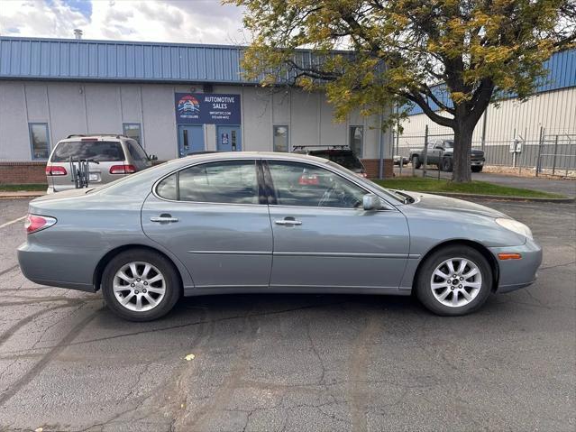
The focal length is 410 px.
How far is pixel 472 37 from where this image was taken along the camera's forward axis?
10.5 metres

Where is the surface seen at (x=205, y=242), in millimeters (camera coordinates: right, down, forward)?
(-747, 238, 3706)

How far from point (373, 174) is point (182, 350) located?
1564cm

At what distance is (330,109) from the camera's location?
17393 millimetres

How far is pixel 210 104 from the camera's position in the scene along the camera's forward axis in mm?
16356

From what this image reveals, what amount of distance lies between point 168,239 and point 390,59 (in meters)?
10.2

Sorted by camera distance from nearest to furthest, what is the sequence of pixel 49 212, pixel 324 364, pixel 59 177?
pixel 324 364 → pixel 49 212 → pixel 59 177

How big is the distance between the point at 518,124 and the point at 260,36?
19.9 meters

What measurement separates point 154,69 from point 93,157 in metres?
8.06

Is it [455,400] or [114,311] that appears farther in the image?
[114,311]

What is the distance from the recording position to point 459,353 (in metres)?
3.29

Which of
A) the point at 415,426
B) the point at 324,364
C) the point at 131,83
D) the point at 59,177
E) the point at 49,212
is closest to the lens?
the point at 415,426

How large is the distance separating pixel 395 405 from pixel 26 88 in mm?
17534

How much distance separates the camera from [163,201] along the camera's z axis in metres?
3.80

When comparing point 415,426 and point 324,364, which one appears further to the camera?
point 324,364

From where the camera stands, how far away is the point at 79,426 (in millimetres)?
2452

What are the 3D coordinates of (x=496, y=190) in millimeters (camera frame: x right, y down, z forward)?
(6933, -840, 13563)

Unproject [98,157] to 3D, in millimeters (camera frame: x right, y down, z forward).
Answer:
(-3979, -1231, 8550)

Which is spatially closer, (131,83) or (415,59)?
(415,59)

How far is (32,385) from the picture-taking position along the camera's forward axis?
286 centimetres

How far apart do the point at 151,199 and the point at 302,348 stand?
191 cm

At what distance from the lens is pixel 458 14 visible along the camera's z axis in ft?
36.3

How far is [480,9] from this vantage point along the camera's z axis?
10.5 meters
